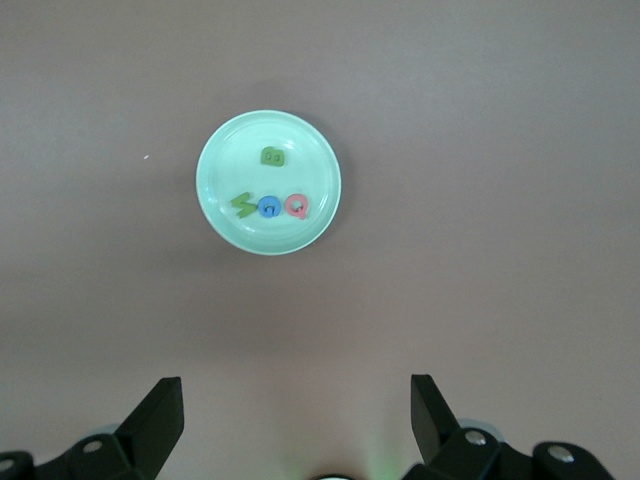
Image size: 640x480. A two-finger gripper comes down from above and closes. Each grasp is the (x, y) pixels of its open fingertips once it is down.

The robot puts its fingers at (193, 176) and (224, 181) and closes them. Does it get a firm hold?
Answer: Yes

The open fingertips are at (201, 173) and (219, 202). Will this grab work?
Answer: No

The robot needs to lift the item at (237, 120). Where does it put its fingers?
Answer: [[194, 189], [226, 186]]

